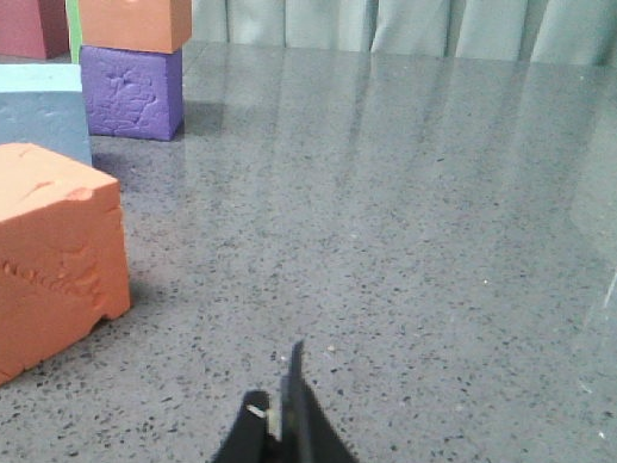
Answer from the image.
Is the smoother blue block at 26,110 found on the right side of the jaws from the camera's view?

no

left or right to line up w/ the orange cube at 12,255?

left

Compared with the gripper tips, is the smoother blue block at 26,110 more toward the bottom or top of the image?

top

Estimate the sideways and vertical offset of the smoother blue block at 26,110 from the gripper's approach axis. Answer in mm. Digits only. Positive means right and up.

(-130, 42)

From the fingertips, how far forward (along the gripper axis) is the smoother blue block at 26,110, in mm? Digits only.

216

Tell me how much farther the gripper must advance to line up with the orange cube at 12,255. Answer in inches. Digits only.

3

